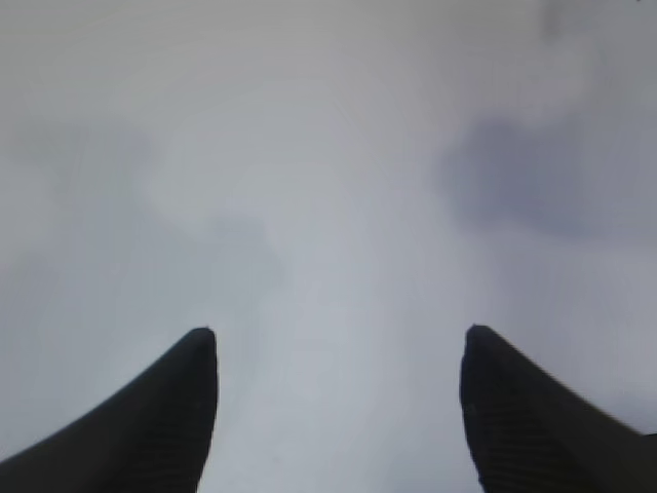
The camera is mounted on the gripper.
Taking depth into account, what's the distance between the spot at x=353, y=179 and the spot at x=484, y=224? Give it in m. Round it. Roughly 0.09m.
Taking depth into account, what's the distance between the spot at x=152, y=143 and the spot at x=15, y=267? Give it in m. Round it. Roughly 0.13m.
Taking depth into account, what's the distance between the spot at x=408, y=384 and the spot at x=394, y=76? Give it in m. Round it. Roughly 0.20m.
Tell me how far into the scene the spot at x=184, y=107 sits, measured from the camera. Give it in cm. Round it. Roughly 35cm.
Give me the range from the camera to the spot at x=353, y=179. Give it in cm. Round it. Roughly 33cm.
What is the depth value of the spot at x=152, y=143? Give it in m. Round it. Roughly 0.35m.
